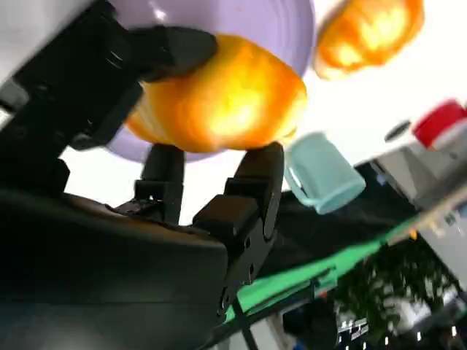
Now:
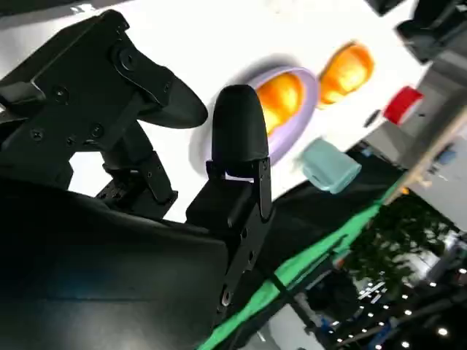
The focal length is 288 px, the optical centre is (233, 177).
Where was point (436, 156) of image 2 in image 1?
[459, 205]
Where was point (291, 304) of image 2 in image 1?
[245, 334]
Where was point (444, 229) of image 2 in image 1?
[445, 284]
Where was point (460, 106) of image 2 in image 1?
out of view
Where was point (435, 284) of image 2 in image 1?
[420, 338]
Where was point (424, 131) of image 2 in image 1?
[451, 174]
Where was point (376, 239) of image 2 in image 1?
[371, 277]
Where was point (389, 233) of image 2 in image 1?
[385, 274]
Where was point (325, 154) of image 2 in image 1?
[322, 155]
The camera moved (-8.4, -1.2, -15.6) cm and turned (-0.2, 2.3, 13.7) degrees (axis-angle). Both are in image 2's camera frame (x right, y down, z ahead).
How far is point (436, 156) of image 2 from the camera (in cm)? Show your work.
Match in image 1: (459, 205)
Lens distortion: small
Without the rotation = (459, 205) rotated by (0.2, -2.3, -13.7) degrees = (441, 152)
Disparity in x = 441 − 436 = 5 px, too small to triangulate
Depth ≈ 207.8 cm
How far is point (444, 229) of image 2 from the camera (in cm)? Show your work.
Match in image 1: (445, 284)
Lens distortion: small
Without the rotation = (445, 284) rotated by (0.2, -2.3, -13.7) degrees = (446, 229)
Disparity in x = 446 − 444 = 2 px, too small to triangulate
Depth ≈ 367.1 cm
